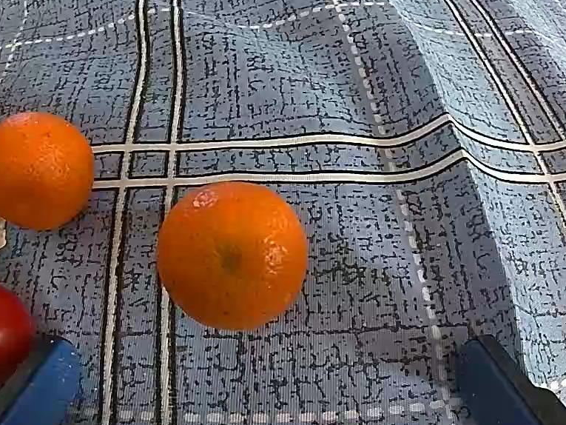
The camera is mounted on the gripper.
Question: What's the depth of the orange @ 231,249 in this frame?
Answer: 97 millimetres from the camera.

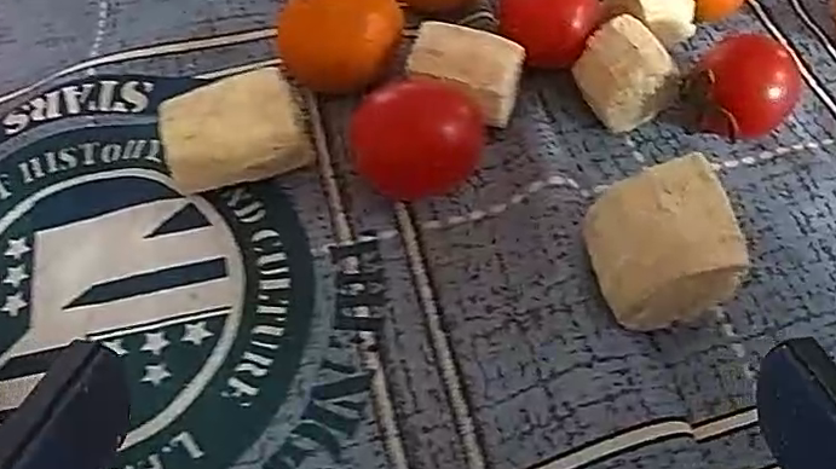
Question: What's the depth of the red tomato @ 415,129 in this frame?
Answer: 176 millimetres from the camera.

